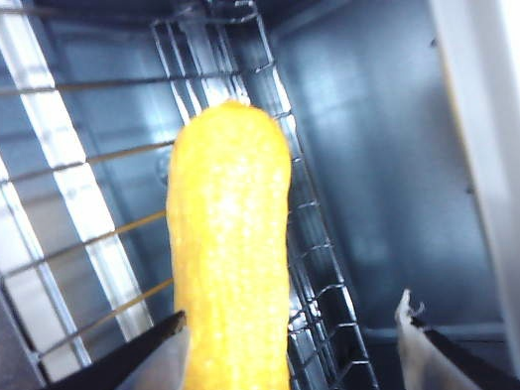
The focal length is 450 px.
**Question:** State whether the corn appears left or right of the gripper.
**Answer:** left

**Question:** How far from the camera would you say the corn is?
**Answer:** 14.4 centimeters

